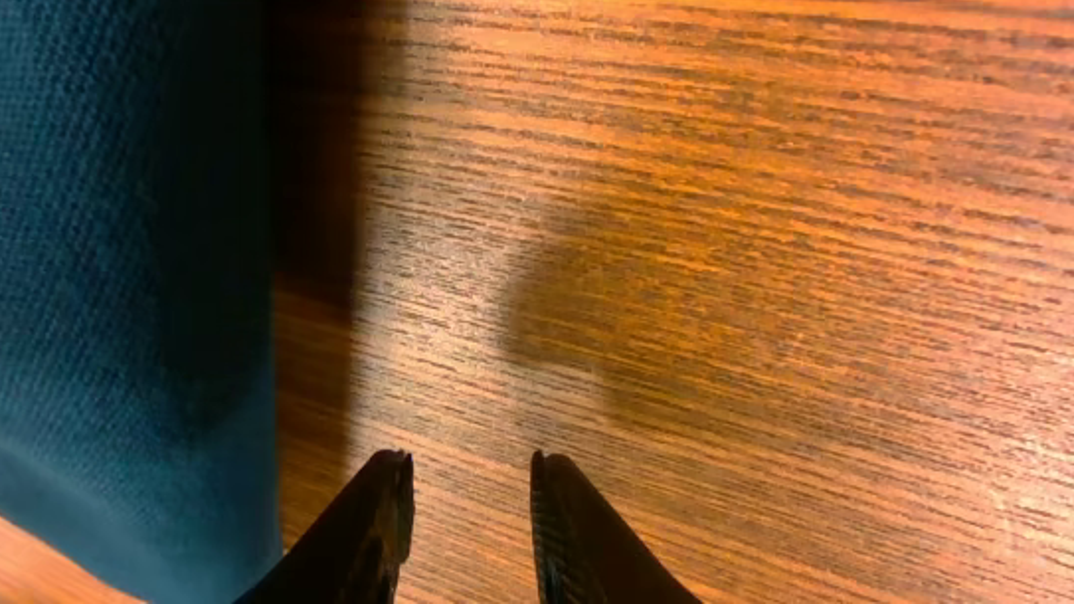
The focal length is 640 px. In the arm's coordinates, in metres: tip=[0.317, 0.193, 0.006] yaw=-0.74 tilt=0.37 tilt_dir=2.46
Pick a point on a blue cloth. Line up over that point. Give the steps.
Blue cloth: pixel (56, 266)
Where the gripper would land: (509, 404)
Gap right in the image ~ -0.057 m
Gap up in the image ~ 0.032 m
Image right, in the arm's axes = (cos(yaw), sin(yaw)) = (cos(-0.74), sin(-0.74)) = (0.738, -0.674)
Image up, in the arm's axes = (-sin(yaw), cos(yaw)) = (0.674, 0.738)
Move = gap right * image right + gap up * image up = -0.057 * (0.738, -0.674) + 0.032 * (0.674, 0.738) = (-0.020, 0.062) m
New position = tip + move = (0.317, 0.193) + (-0.020, 0.062) = (0.297, 0.255) m
Length of the move = sqrt((-0.020)**2 + 0.062**2) = 0.065 m
Already lined up (within 0.02 m)? 0.065 >= 0.02, so no
